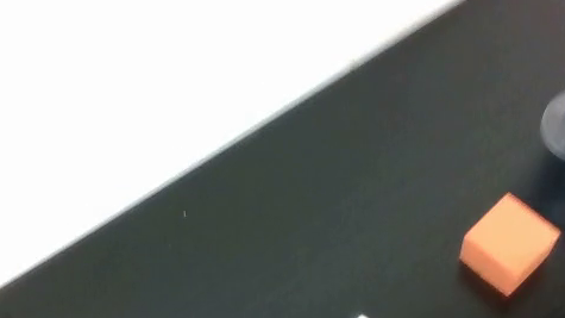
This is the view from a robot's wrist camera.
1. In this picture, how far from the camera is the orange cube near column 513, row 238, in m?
about 0.431 metres
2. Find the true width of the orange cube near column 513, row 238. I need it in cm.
about 4.3 centimetres
